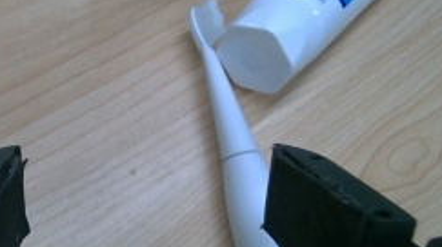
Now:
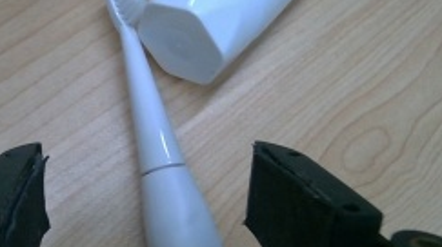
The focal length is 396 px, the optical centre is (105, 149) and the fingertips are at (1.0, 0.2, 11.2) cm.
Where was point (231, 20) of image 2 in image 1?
[299, 41]
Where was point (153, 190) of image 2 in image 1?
[232, 173]
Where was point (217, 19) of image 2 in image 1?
[288, 38]
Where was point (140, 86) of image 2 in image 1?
[221, 91]
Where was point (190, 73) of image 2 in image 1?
[259, 85]
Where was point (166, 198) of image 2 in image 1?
[243, 180]
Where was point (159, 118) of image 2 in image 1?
[237, 116]
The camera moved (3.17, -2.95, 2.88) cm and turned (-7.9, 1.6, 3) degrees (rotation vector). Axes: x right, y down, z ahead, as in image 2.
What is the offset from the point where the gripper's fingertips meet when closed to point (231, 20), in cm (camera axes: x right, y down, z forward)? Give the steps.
Match in image 1: (299, 41)
Lens distortion: small
With the camera's turn undone = (299, 41) rotated by (7.9, -1.6, -3) degrees = (287, -29)
Disparity in x = 287 - 231 = 56 px
Pixels from centre = 287 - 105 = 182 px
Depth = (focal length * move right - pixels from centre * move ahead) / disparity = (396 * 3.17 - 182 * 2.88) / 56 = (1255.32 - 524.16) / 56 = 731.16 / 56 = 13.1 cm
Right of the camera = (x - centre x) * depth / focal length = (231 - 105) * 13.1 / 396 = 4.2 cm
Down from the camera = (y - centre y) * depth / focal length = (20 - 149) * 13.1 / 396 = -4.3 cm
From the fingertips = (right, down, depth) - fingertips = (4.2, -4.3, 13.1) - (1.0, 0.2, 11.2) = (3.2, -4.5, 1.9) cm
If I closed now, would that point be between the fingertips? no
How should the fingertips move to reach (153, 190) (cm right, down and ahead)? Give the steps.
Match in image 1: (232, 173)
Lens distortion: small
With the camera's turn undone = (232, 173) rotated by (7.9, -1.6, -3) degrees = (220, 112)
Disparity in y = 112 - 190 = -78 px
Pixels from centre = 112 - 149 = -37 px
Depth = (focal length * move down - pixels from centre * move ahead) / disparity = (396 * (-2.95) - (-37) * 2.88) / (-78) = (-1168.2 - (-106.56)) / (-78) = -1061.64 / (-78) = 13.6 cm
Right of the camera = (x - centre x) * depth / focal length = (153 - 105) * 13.6 / 396 = 1.6 cm
Down from the camera = (y - centre y) * depth / focal length = (190 - 149) * 13.6 / 396 = 1.4 cm
From the fingertips = (right, down, depth) - fingertips = (1.6, 1.4, 13.6) - (1.0, 0.2, 11.2) = (0.6, 1.2, 2.4) cm
If I closed now, would that point be between the fingertips? no
